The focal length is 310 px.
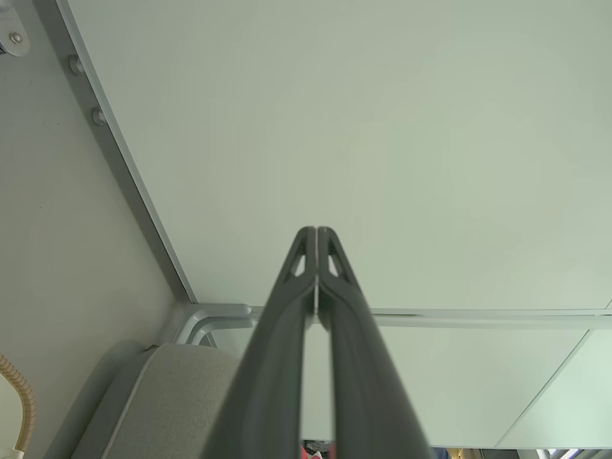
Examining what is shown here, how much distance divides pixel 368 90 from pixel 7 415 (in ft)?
2.153

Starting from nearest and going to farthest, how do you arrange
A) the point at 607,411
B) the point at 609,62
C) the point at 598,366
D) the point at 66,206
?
the point at 609,62, the point at 66,206, the point at 598,366, the point at 607,411

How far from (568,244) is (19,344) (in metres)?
1.068

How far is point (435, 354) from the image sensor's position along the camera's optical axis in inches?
37.92

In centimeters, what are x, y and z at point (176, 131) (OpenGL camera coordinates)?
(-25.0, 19.1, -59.5)

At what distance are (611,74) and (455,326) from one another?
0.665 metres

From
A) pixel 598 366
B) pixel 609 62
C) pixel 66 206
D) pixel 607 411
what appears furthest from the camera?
pixel 607 411

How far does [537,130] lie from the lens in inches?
20.60

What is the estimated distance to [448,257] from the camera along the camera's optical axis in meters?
0.734

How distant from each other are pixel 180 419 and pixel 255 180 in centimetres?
46.6

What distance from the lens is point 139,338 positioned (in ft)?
2.629

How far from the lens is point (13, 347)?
18.70 inches

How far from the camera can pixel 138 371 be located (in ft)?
2.068

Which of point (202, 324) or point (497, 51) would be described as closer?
point (497, 51)

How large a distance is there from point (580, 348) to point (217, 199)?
1.107 m

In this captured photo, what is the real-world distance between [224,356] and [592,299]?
0.925 metres

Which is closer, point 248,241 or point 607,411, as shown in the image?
point 248,241

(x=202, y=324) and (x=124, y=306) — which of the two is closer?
(x=124, y=306)

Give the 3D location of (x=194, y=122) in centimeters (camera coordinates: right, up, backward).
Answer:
(-20.9, 20.3, -58.0)

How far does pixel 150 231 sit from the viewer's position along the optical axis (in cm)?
84.0

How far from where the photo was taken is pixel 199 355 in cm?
66.6

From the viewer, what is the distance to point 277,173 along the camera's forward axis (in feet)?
2.078

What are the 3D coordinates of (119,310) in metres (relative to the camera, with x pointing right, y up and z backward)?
(-0.434, -0.189, -0.724)
